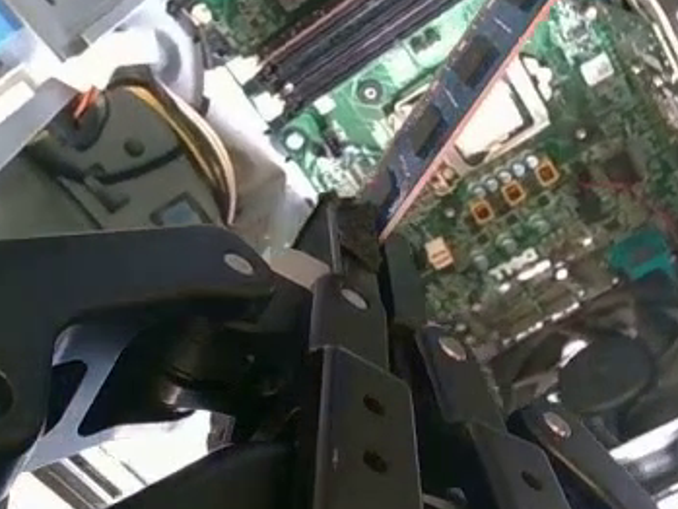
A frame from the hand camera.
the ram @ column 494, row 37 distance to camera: 5.8in
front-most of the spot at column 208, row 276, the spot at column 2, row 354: the spot at column 2, row 354
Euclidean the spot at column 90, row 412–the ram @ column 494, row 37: 3.9in
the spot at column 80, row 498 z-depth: 10.9in
